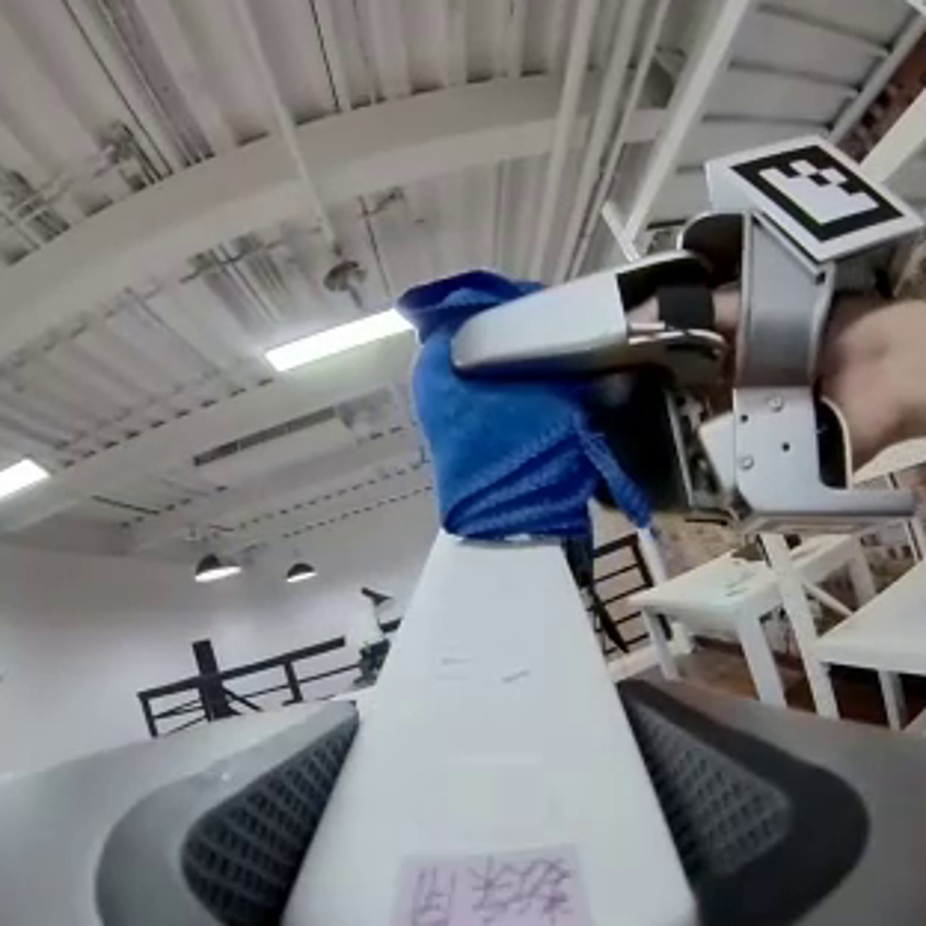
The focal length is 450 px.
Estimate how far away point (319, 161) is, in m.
1.43
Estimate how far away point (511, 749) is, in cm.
8.4
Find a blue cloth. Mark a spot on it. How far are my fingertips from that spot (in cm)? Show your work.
Where the fingertips would meet: at (501, 683), depth: about 11.0 cm
Blue cloth: at (517, 452), depth: about 17.2 cm
Forward = object depth - fingertip depth = 17.2 - 11.0 = 6.2 cm
Right of the fingertips: about 1.0 cm
Down from the fingertips: about -6.3 cm
Total distance = sqrt(forward^2 + right^2 + down^2) = sqrt(6.2^2 + 1.0^2 + (-6.3)^2) = 8.9 cm
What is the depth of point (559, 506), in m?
0.17
